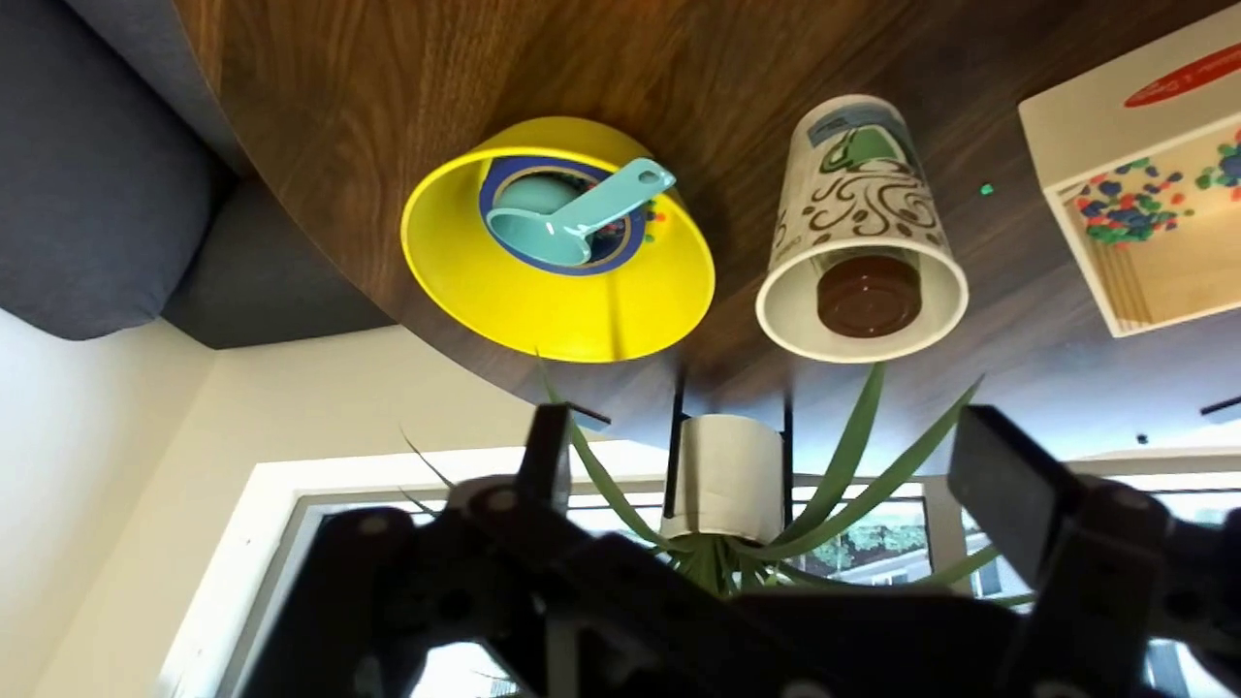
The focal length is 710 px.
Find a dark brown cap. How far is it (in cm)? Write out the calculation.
Pixel: (868, 284)
Opposite edges: (817, 296), (920, 296)
Size in the image = 920 - 817 = 103 px
True size ≈ 4.2 cm
Depth = focal length · true size / size in the image = 710 · 4.2 / 103 = 29.0 cm
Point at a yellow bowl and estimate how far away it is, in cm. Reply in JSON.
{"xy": [601, 318], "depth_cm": 46.9}
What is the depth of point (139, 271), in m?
1.239
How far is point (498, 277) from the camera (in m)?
0.457
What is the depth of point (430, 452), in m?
1.292
